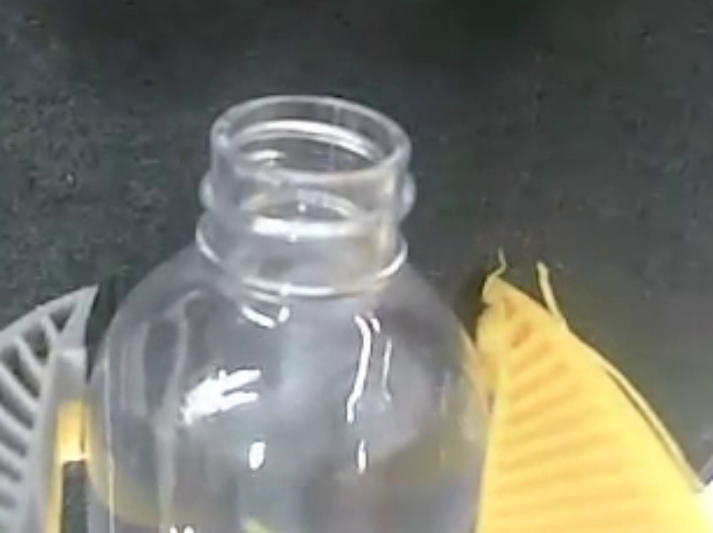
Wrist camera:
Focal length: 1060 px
**Question:** i need the depth for the point at (697, 138)
[cm] Digits only.
**Answer:** 17.8

**Question:** Estimate depth: the point at (73, 192). [cm] Digits only.
**Answer:** 15.2

**Question:** I'd like the distance from the camera to the point at (385, 357). [cm] Digits only.
**Answer:** 11.5

**Question:** how far is it the point at (385, 94) to the point at (87, 161)
[cm] Digits only.
**Answer:** 4.5

**Question:** Is the point at (308, 473) at a shallower depth than the point at (385, 94)? Answer yes or no.
**Answer:** Yes.

**Question:** Estimate the camera's range to the point at (33, 422). [cm] Digits only.
**Answer:** 10.6

**Question:** If you stretched a string from the point at (697, 138) straight to the point at (33, 422), how long would it be, in cm? Digits only.
**Answer:** 12.0

**Question:** The point at (87, 161) closer than 29 cm to the lens? Answer yes or no.
**Answer:** Yes.

